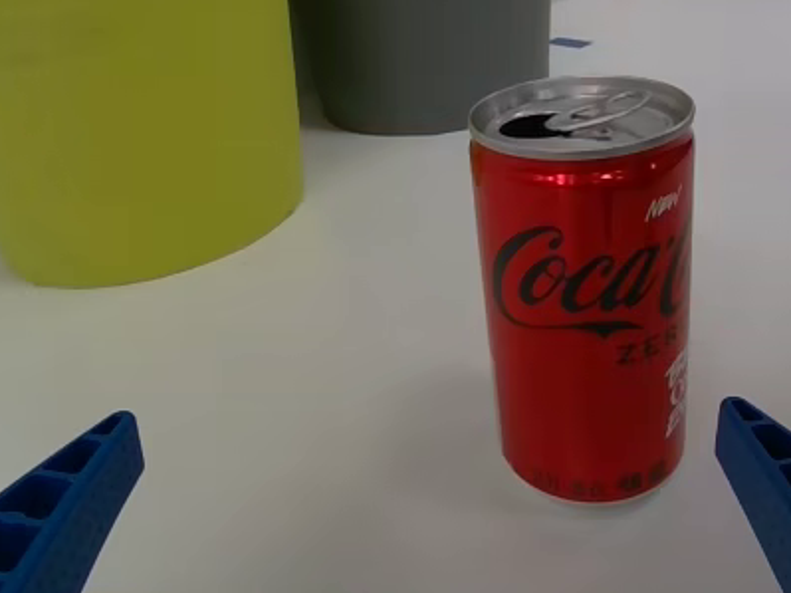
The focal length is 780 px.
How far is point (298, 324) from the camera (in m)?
0.30
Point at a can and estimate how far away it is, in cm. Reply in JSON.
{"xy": [583, 302], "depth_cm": 17.5}
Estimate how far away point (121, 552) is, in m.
0.21
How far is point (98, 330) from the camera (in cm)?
31.8
